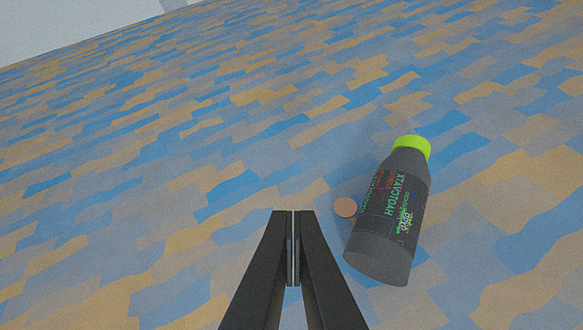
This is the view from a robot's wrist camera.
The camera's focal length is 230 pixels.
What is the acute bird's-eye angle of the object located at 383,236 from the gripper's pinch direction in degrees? 61
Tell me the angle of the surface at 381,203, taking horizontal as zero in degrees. 22
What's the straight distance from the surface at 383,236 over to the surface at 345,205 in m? 0.063
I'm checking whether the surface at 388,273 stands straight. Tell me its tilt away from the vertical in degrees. 0
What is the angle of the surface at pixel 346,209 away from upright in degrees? 90
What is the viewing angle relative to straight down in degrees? 40
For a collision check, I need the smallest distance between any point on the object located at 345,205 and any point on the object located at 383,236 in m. 0.011
